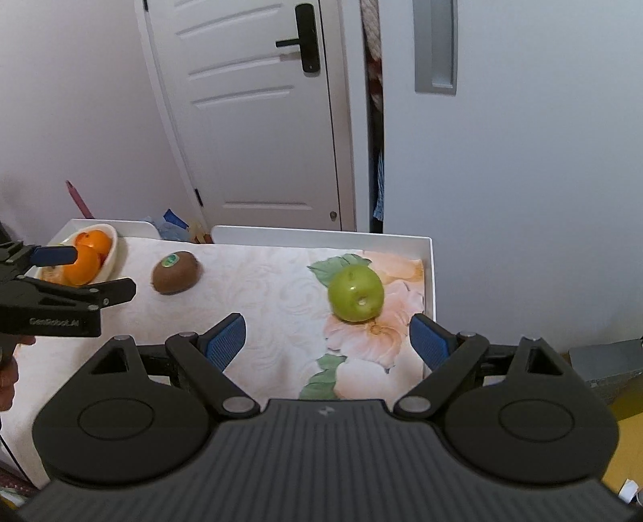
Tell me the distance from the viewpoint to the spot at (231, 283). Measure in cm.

33.3 centimetres

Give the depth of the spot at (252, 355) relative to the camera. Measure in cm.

26.3 centimetres

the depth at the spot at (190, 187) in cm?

142.9 centimetres

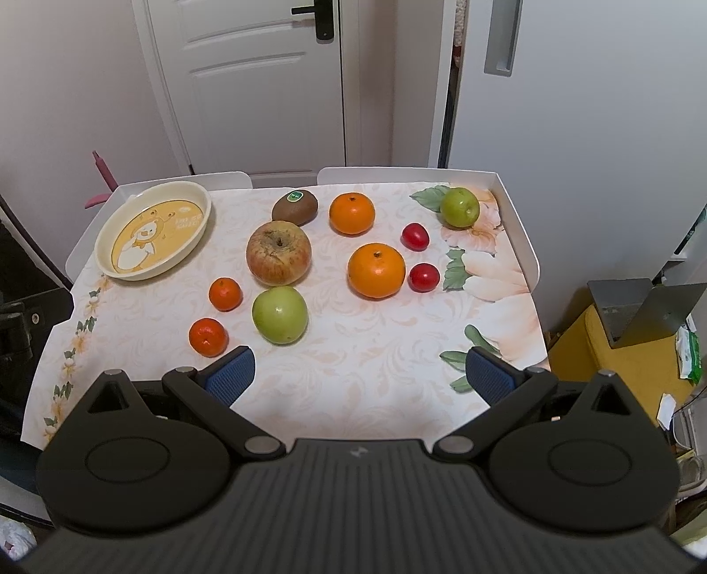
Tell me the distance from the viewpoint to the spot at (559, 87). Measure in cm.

39.2 centimetres

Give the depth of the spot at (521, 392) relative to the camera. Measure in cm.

7.4 centimetres

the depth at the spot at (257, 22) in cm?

88.8 centimetres

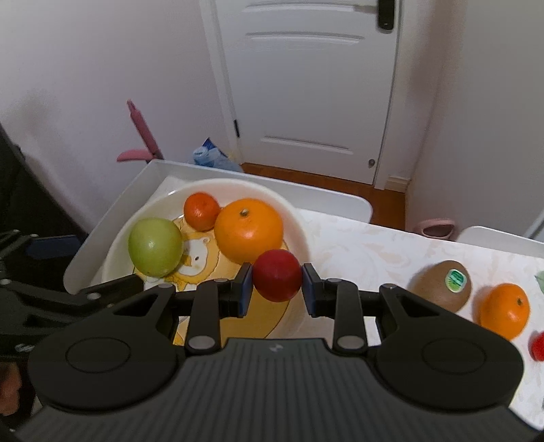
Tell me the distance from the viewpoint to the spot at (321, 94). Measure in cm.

100.2 centimetres

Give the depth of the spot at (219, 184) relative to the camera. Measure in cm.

26.0 centimetres

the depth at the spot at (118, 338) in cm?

5.1 centimetres

